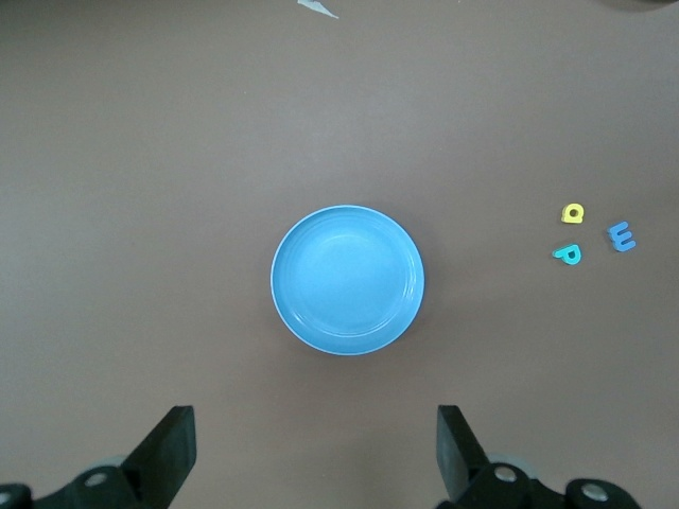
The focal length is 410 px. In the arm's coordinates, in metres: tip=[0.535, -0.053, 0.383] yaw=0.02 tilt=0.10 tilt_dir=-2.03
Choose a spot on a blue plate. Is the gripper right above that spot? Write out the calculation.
Blue plate: pixel (347, 270)
Going straight down, the gripper lands at: (349, 254)
Offset right in the picture ≈ -0.002 m
Offset up in the picture ≈ -0.023 m
Picture right, in the arm's axes = (cos(yaw), sin(yaw)) = (cos(0.02), sin(0.02)) = (1.000, 0.020)
Picture up, in the arm's axes = (-sin(yaw), cos(yaw)) = (-0.020, 1.000)
Move = offset right × picture right + offset up × picture up = -0.002 × (1.000, 0.020) + (-0.023) × (-0.020, 1.000) = (-0.002, -0.023) m
New position = tip + move = (0.535, -0.053) + (-0.002, -0.023) = (0.533, -0.076) m
Length of the move = √((-0.002)² + (-0.023)²) = 0.023 m
Lined up (within 0.02 m)? 0.023 ≥ 0.02, so no
